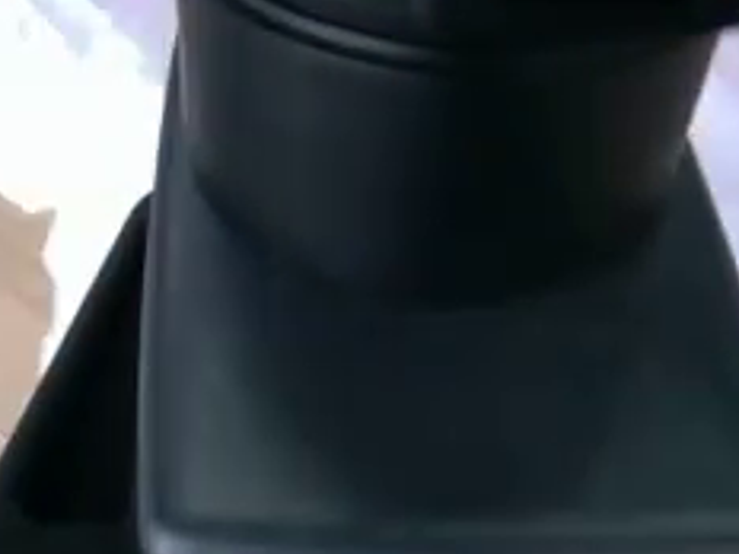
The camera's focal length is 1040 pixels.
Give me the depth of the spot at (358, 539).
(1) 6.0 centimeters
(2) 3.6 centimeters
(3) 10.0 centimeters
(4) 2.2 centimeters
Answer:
(1) 6.0 centimeters
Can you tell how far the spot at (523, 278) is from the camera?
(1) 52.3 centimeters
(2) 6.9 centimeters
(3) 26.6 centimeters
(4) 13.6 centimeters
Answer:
(2) 6.9 centimeters
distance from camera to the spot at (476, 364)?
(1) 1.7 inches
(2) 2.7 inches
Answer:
(2) 2.7 inches
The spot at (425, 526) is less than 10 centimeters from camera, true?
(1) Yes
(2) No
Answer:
(1) Yes
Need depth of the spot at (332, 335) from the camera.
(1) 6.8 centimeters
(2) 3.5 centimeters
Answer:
(1) 6.8 centimeters
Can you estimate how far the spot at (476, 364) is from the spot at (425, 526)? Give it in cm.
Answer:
1.1 centimeters
